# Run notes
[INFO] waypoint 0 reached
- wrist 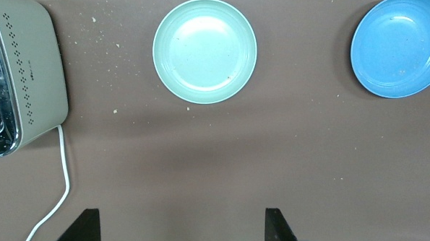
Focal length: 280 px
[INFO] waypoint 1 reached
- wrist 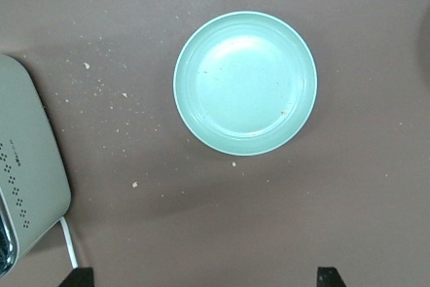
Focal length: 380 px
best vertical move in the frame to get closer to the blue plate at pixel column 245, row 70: up
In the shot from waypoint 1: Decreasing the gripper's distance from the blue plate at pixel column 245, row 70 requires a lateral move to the right.
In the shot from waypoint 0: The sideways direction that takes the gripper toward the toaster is left.
